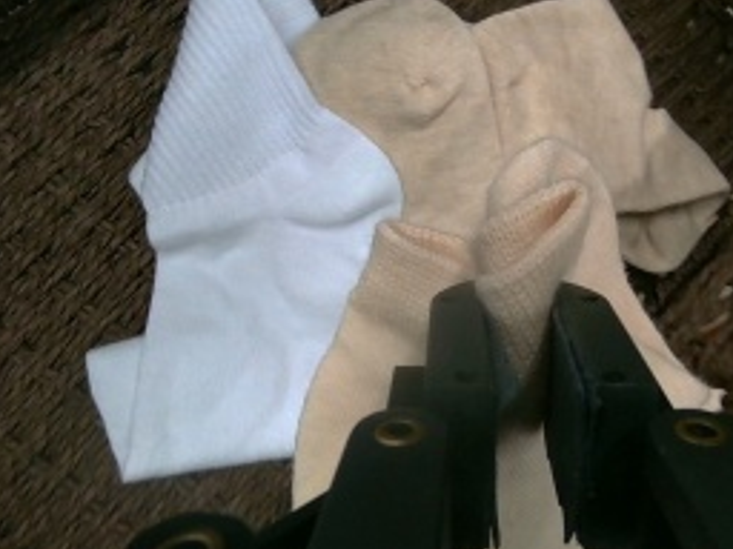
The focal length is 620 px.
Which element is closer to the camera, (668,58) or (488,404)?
(488,404)

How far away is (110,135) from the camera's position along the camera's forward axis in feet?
0.785

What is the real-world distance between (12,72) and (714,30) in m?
0.280

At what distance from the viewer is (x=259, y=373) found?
0.224 meters

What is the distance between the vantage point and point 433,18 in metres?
0.220

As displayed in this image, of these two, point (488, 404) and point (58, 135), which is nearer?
point (488, 404)

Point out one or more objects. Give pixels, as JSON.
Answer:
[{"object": "beige sock", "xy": [522, 255]}]

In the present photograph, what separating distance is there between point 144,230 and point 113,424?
0.226 ft

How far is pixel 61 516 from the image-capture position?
225 millimetres

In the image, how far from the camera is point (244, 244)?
22.9cm

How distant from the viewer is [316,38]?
0.226 metres

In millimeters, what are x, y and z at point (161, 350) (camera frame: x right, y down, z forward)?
(-68, 26, 223)

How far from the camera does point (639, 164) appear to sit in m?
0.220

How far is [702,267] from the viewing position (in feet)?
0.766

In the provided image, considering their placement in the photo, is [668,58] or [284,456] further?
[668,58]

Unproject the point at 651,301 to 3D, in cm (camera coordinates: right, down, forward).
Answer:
(11.9, 1.1, 24.5)

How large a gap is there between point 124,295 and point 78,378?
0.032 meters

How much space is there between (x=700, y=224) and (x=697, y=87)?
6.5 centimetres
